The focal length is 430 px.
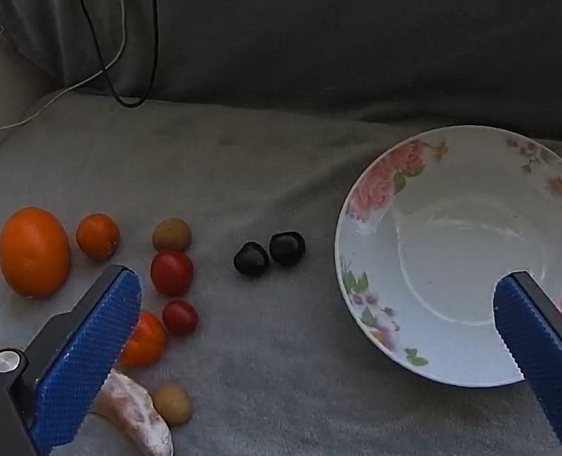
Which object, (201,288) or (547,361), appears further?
(201,288)

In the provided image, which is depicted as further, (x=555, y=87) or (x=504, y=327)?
(x=555, y=87)

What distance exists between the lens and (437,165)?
287 mm

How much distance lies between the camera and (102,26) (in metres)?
0.365

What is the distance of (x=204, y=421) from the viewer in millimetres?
258

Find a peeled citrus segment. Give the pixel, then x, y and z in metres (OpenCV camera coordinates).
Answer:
(136, 412), at (-0.089, 0.117, 0.238)

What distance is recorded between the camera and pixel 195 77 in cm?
39.3

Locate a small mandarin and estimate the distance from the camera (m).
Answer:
[97, 235], 0.319 m

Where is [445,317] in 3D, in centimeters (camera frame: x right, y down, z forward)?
(10.1, 5.9, 25.1)

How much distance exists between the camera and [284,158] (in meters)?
0.342

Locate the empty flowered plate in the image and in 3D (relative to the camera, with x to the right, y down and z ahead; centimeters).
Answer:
[373, 198], at (6.2, -1.9, 28.2)

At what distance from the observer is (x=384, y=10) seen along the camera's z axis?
0.266 meters

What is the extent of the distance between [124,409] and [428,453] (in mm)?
181

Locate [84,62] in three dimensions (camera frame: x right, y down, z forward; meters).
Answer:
(-0.228, -0.177, 0.424)

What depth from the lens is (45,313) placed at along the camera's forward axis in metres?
0.320

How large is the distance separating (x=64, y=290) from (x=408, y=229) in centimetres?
27.8

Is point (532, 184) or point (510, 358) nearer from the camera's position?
point (510, 358)

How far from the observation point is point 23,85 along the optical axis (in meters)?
0.456

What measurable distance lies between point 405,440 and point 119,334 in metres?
0.196

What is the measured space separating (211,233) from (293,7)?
7.15 inches

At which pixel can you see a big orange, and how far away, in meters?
(33, 250), 0.299 meters
